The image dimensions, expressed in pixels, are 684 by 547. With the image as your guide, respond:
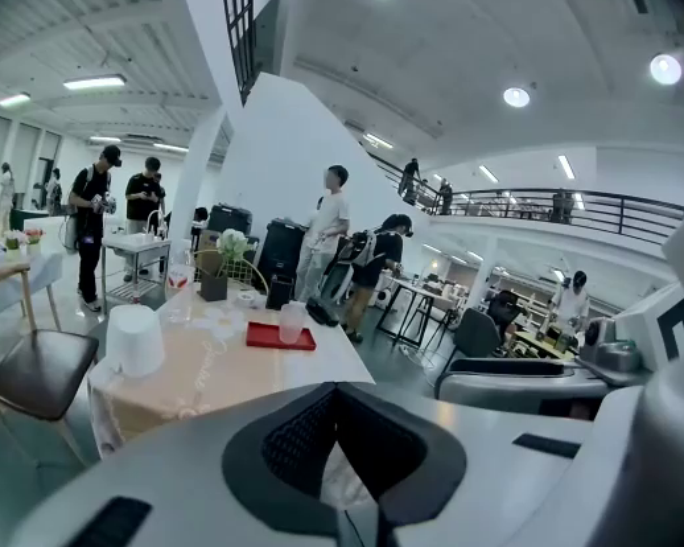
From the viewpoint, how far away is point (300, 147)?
3013mm

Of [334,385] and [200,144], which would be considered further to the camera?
[200,144]

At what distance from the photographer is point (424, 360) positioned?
2190mm

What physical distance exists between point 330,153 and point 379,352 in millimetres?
3263

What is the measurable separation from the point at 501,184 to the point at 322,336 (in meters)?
6.061

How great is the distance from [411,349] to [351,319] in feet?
3.119

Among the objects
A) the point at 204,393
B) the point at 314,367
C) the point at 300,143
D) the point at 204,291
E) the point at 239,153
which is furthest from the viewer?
the point at 300,143

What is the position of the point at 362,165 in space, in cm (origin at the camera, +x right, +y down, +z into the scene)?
(39.7, -204.9, 356.3)

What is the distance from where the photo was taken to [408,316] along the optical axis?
2912 mm

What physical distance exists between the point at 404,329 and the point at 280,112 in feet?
13.023

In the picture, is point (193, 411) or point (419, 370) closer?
point (193, 411)

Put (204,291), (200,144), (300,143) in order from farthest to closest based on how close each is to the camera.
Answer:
(300,143) → (200,144) → (204,291)

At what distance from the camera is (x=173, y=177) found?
3.129 m

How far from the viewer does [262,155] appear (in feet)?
9.163

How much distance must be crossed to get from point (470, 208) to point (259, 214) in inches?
208.20

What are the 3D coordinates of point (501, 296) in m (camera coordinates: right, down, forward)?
(2.298, 0.300, 2.450)

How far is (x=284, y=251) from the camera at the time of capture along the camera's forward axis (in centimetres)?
279.1

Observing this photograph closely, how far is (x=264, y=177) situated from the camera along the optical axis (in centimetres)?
287.8

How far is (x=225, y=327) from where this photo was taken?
507 mm

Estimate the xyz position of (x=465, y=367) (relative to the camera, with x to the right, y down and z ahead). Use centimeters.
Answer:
(12.0, 8.9, 16.3)

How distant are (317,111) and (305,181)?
4.407ft

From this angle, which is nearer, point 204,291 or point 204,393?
point 204,393

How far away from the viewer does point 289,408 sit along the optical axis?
0.071 metres
